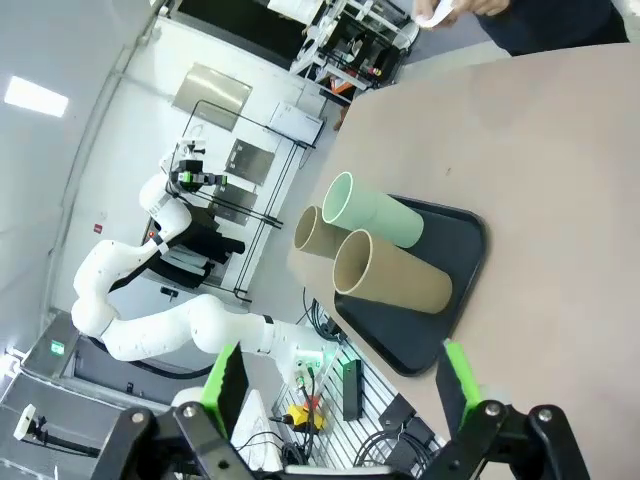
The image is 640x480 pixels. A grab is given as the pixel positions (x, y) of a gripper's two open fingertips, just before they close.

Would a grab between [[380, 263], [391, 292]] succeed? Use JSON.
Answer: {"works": false, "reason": "slips"}

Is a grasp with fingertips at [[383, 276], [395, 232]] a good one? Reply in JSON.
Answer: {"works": false, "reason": "finger_hits_object"}

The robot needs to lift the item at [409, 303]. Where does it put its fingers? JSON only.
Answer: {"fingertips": [[363, 304], [396, 242]]}

